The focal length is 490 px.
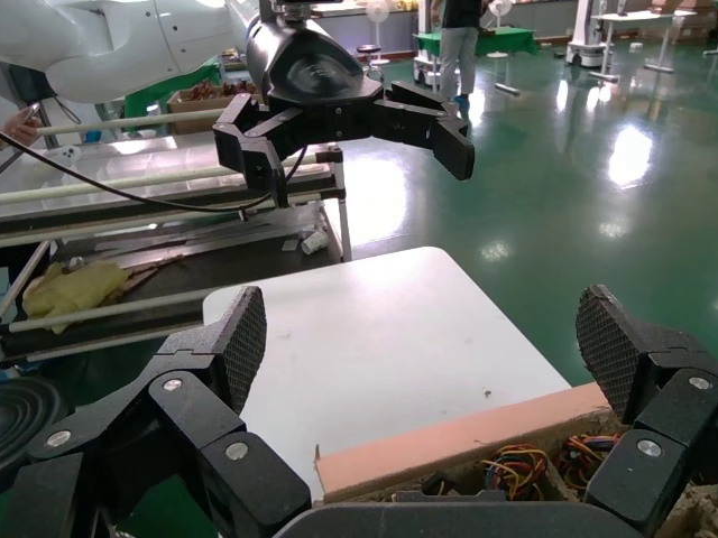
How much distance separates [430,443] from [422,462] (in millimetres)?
35

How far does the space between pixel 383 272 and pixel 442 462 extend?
0.747 meters

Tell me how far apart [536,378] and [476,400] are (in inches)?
4.75

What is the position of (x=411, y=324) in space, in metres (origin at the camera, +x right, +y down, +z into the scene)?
(0.105, 0.110, 0.966)

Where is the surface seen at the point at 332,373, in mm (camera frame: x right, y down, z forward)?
(-45, 185, 866)

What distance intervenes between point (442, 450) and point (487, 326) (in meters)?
0.559

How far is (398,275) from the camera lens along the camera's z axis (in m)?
1.122

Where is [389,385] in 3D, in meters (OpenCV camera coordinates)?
(0.054, 0.198, 0.829)

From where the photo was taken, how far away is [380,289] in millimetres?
1077

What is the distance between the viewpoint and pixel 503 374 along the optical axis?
83.0cm

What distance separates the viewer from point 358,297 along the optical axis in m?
1.061

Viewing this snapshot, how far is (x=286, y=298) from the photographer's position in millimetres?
1075

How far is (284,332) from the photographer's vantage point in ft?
3.206

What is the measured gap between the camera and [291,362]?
89.8cm

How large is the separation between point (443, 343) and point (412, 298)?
6.24 inches

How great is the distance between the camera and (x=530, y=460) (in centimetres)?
39.7

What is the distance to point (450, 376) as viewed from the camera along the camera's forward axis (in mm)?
836
